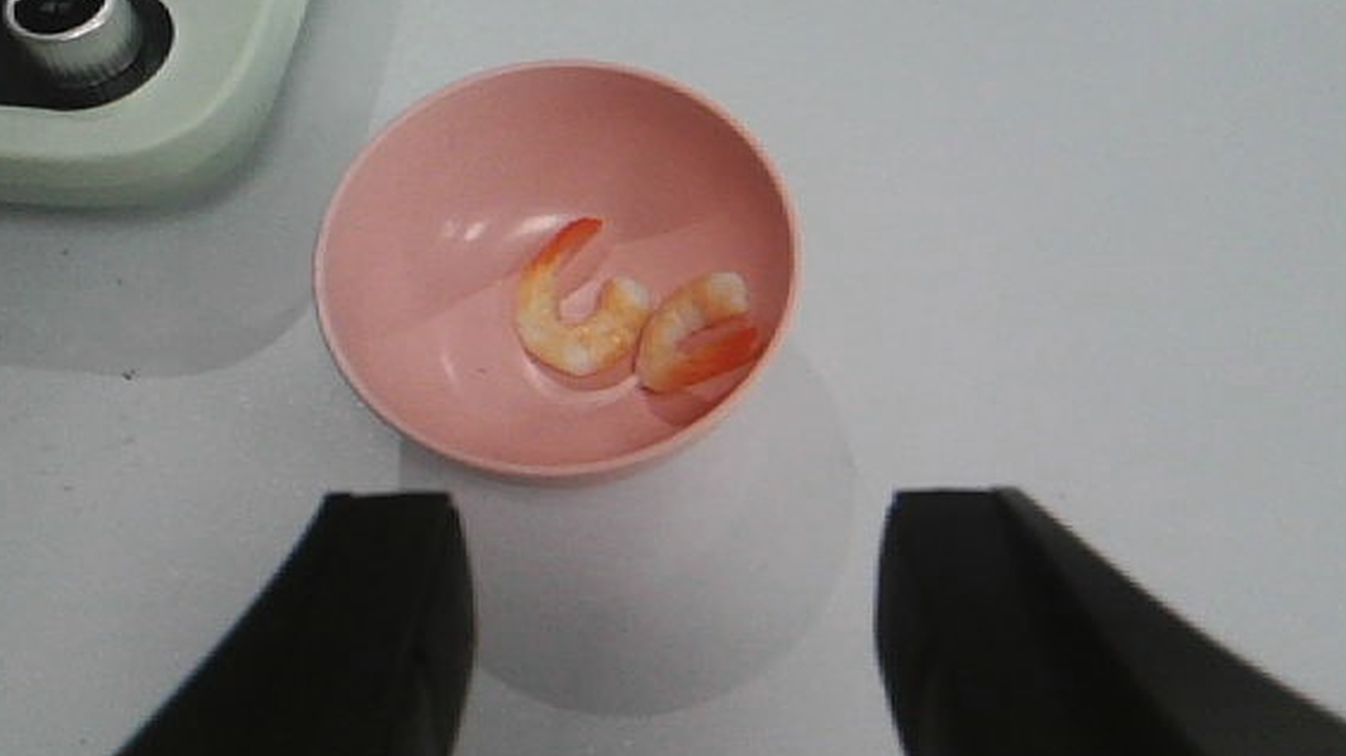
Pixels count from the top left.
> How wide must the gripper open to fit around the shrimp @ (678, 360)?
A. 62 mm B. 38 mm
B
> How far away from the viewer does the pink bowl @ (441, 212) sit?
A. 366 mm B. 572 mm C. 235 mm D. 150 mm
A
